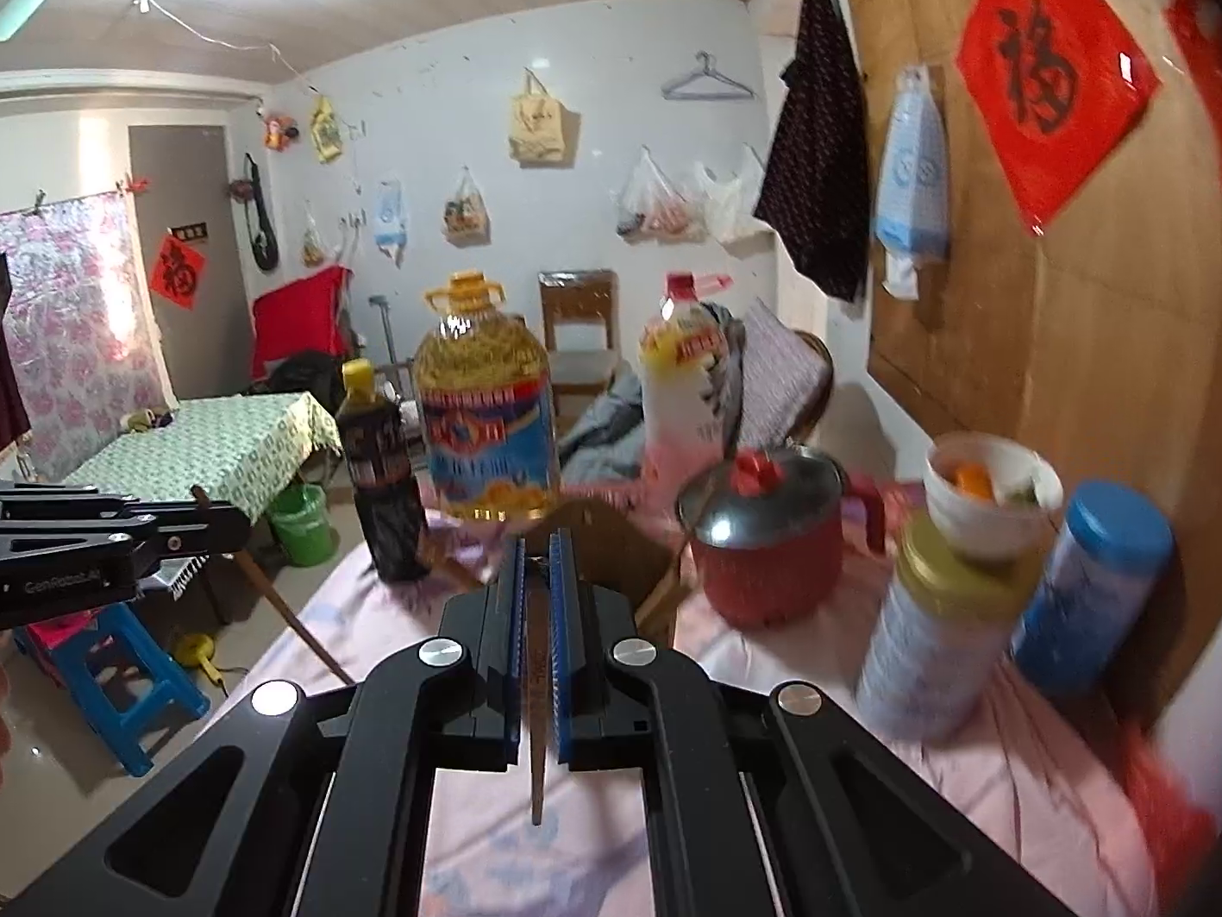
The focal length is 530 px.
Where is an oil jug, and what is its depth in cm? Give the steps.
Location: (485, 414)
Endpoints: (472, 270), (493, 522)
Size in the image = sqrt((493 - 472)**2 + (522 - 270)**2) = 253 px
Real size ~ 30.6 cm
Distance from the camera = focal length * real size / size in the image = 530 * 30.6 / 253 = 64.1 cm
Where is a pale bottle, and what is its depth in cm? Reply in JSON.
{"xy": [680, 396], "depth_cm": 56.2}
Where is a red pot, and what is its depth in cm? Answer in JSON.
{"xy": [766, 551], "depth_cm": 41.4}
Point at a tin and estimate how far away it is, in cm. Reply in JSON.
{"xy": [944, 639], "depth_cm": 27.0}
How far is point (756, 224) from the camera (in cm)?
215.6
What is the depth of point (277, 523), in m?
1.763
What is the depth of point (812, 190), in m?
1.021
